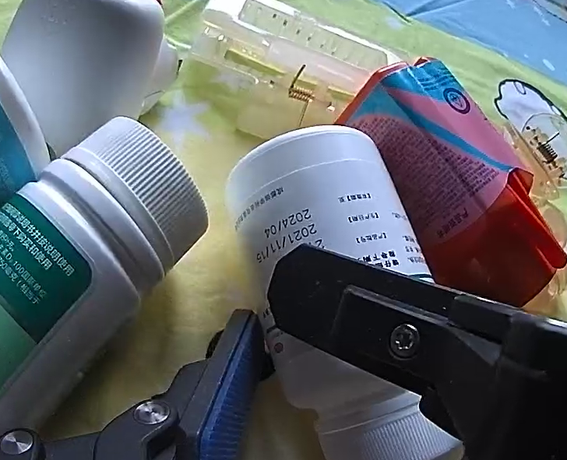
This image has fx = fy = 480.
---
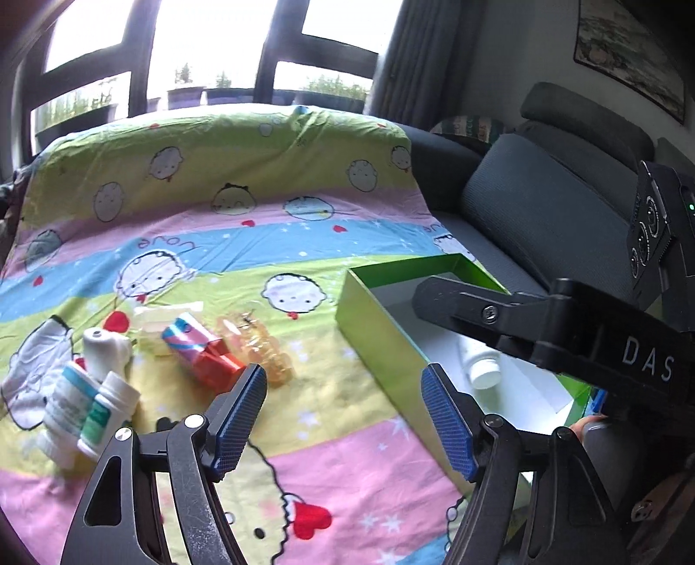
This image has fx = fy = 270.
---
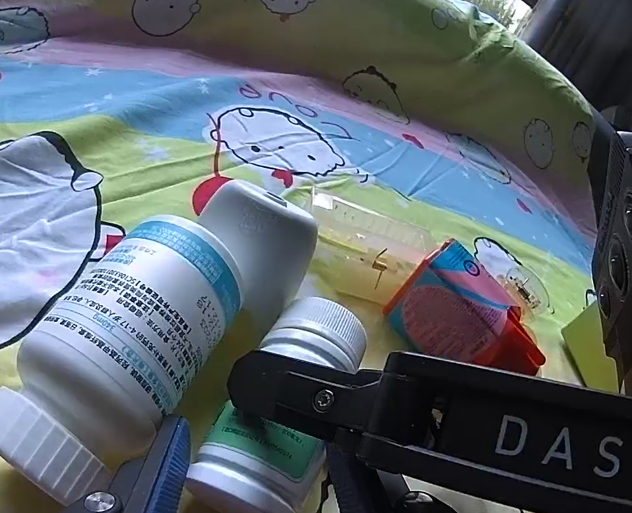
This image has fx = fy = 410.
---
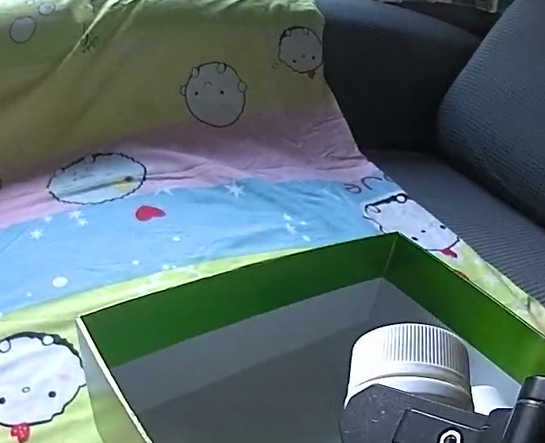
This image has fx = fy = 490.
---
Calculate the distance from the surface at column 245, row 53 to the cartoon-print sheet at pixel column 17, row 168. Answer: 291 mm.
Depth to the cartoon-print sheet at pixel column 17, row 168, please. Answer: 476 mm.
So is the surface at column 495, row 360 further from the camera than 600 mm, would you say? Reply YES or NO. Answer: NO.
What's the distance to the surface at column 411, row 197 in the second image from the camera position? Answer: 631 mm.
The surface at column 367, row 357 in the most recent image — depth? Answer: 132 mm.
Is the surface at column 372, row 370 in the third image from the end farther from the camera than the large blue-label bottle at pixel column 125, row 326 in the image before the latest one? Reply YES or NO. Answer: YES.
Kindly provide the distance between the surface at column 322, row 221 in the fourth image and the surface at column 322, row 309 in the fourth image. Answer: 171 mm.
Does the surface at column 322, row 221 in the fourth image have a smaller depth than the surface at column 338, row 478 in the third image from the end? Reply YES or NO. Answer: NO.
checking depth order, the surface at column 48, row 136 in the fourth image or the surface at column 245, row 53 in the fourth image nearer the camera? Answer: The surface at column 48, row 136 in the fourth image.
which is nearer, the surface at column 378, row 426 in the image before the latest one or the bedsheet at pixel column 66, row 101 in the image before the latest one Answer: The surface at column 378, row 426 in the image before the latest one.
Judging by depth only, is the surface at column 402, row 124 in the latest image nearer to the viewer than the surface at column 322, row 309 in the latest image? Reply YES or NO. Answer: NO.
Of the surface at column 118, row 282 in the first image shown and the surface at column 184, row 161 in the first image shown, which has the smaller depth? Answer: The surface at column 118, row 282 in the first image shown.
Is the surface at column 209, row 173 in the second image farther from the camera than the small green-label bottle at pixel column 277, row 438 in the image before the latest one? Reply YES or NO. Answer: YES.
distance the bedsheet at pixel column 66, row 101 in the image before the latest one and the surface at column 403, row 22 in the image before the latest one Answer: 438 mm.
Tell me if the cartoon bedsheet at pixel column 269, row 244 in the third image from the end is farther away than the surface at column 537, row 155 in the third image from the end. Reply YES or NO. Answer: NO.
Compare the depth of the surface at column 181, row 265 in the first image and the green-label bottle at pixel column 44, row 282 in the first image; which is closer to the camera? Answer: The green-label bottle at pixel column 44, row 282 in the first image.
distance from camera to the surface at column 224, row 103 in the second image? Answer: 909 mm.
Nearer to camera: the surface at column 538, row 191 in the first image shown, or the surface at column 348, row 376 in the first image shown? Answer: The surface at column 348, row 376 in the first image shown.
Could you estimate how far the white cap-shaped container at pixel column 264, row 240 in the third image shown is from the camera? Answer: 155 mm.
